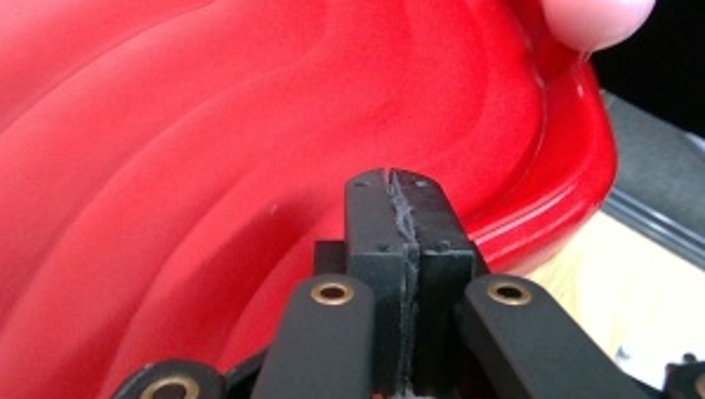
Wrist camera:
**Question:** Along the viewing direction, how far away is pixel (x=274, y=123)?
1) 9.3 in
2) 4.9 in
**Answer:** 2)

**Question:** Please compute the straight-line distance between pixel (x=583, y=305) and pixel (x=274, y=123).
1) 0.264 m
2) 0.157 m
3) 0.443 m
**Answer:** 3)

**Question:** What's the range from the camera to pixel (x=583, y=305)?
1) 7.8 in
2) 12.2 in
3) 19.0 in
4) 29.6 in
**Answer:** 3)

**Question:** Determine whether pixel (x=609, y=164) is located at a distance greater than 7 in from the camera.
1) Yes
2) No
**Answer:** 2)

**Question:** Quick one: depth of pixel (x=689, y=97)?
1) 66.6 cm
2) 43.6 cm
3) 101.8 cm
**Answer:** 3)

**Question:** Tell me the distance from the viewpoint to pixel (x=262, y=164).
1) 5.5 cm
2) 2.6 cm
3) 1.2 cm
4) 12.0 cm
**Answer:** 4)

